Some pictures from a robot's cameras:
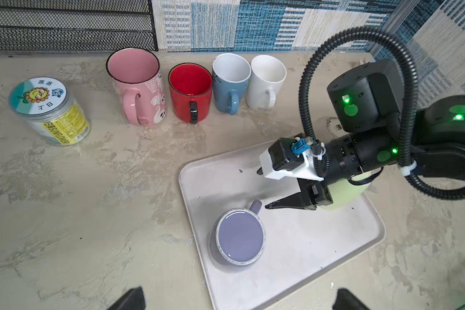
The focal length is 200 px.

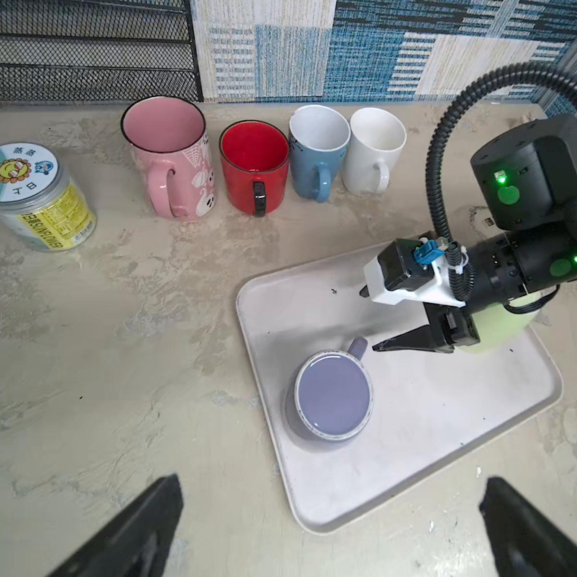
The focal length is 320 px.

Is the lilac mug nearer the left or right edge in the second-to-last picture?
Left
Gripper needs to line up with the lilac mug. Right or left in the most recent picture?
Left
